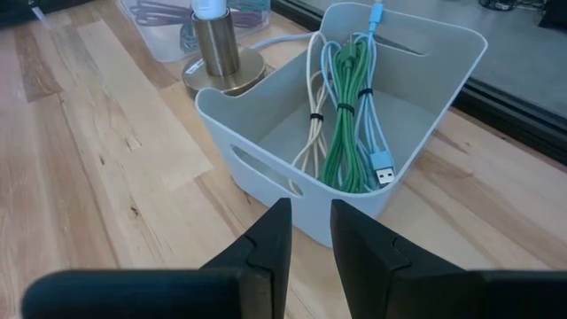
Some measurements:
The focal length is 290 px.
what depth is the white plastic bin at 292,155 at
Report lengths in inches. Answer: ~10.3in
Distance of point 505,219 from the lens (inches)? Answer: ~8.3in
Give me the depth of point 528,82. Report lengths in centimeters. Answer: ~158.4cm
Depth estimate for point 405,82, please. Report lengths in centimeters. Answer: ~28.4cm
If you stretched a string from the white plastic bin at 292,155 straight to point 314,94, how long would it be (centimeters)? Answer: ~6.9cm
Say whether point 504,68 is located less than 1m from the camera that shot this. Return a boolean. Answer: false
